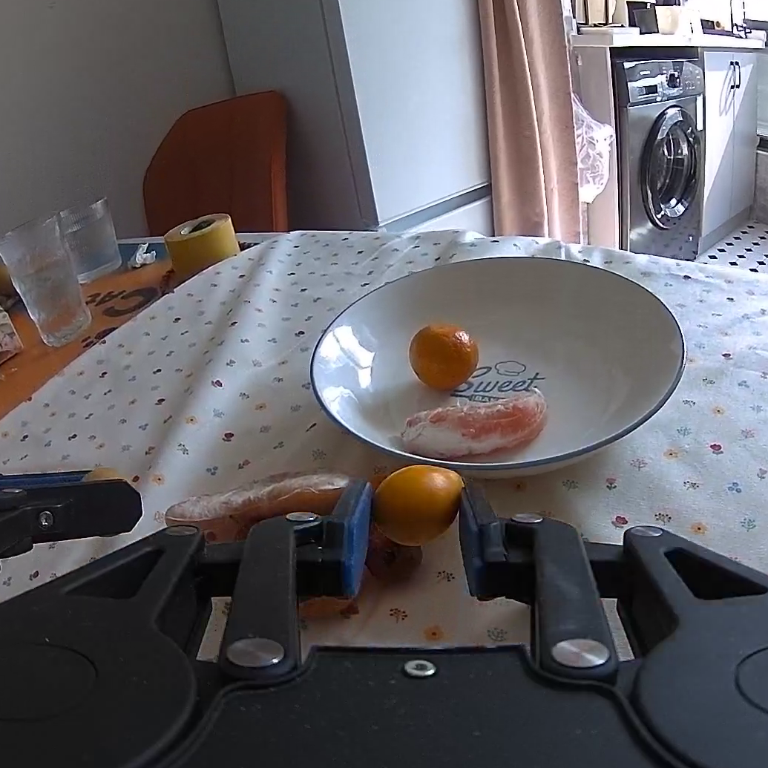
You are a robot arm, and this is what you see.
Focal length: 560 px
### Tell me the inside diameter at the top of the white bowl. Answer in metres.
0.19

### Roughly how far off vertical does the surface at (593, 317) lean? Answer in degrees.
55

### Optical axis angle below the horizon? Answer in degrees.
35

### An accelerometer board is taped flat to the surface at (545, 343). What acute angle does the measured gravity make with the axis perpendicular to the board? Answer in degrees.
13

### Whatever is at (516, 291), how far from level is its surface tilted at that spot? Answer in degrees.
36

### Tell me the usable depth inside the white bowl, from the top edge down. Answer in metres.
0.03

